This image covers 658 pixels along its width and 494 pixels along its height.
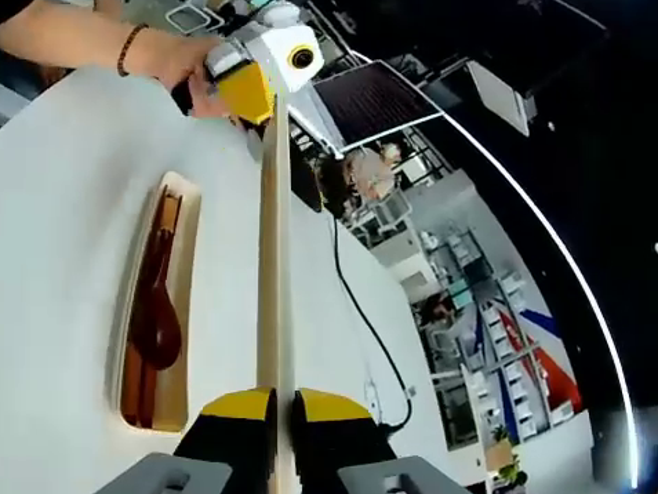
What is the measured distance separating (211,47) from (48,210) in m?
0.194

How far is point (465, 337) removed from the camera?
4.251 m

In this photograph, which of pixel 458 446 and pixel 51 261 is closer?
pixel 51 261

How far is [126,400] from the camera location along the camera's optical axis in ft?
0.426

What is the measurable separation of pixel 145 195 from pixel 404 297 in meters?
1.022

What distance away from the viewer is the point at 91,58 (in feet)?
0.590

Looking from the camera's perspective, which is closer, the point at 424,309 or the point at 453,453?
the point at 453,453

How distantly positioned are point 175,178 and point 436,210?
526.2cm

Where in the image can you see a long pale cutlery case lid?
[275,271]

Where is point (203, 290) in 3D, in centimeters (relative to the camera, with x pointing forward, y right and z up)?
(25.1, -11.6, -4.1)

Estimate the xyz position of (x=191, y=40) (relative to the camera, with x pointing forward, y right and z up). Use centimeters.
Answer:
(20.4, -12.3, 20.2)

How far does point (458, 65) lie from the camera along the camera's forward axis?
600 mm

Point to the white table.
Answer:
[14,271]

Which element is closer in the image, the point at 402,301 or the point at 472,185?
the point at 402,301

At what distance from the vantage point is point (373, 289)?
76.3 cm

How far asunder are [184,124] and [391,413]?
609mm

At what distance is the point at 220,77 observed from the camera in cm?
18.1

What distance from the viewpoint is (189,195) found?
288 millimetres

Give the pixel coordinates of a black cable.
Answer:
(369, 323)

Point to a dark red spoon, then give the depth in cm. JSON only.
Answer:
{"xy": [155, 313], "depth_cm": 17.2}

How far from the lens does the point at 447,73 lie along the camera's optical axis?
0.620m
